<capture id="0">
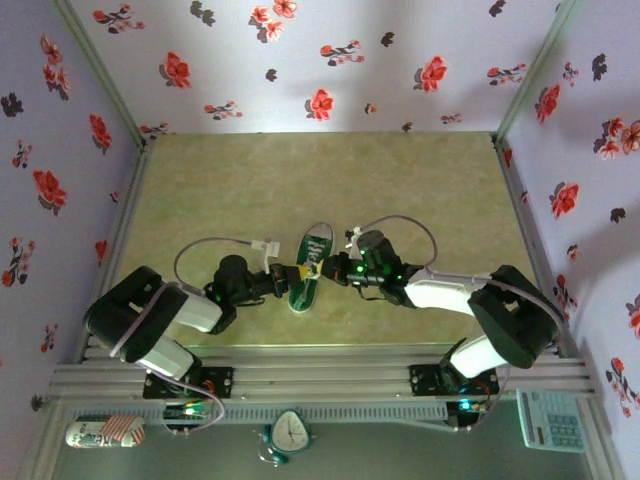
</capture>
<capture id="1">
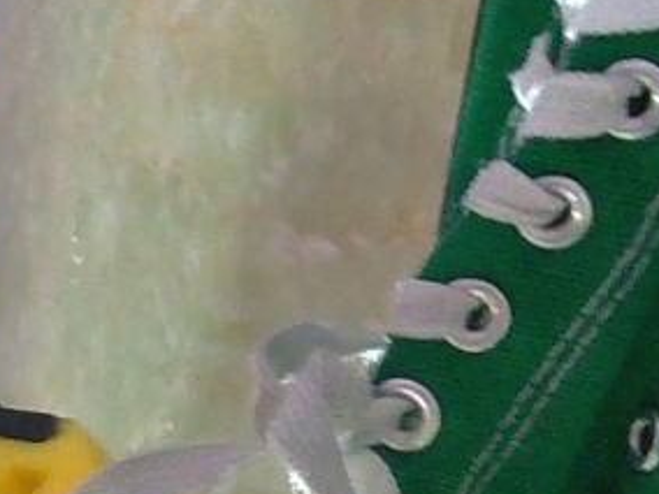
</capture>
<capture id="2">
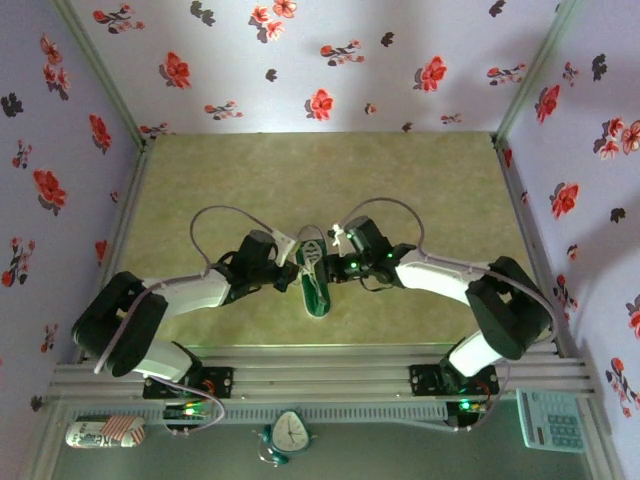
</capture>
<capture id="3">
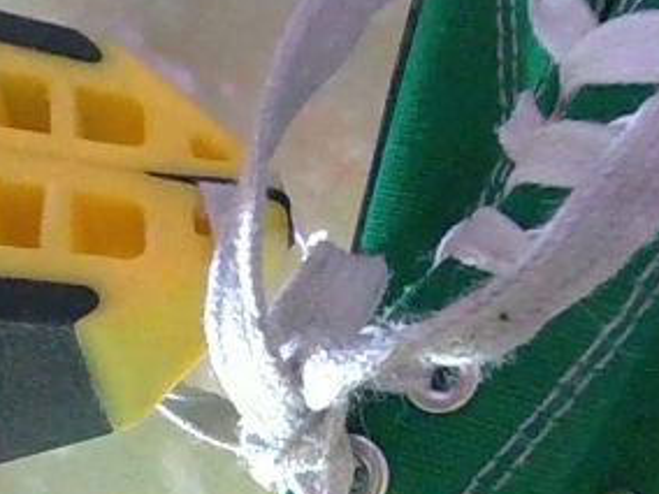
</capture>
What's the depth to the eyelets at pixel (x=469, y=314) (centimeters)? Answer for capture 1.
12.1 cm or so.
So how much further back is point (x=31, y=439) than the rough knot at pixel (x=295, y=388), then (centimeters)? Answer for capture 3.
Approximately 3.5 cm.
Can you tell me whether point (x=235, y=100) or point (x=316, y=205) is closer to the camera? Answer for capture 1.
Point (x=316, y=205) is in front.
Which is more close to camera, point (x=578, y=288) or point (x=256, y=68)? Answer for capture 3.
Going with point (x=578, y=288).
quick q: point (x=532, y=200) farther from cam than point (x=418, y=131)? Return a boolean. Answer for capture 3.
False
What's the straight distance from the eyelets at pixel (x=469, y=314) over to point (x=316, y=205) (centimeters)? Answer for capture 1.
I get 13.5 cm.
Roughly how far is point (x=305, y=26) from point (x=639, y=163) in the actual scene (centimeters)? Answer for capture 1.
About 16.3 cm, straight-line.
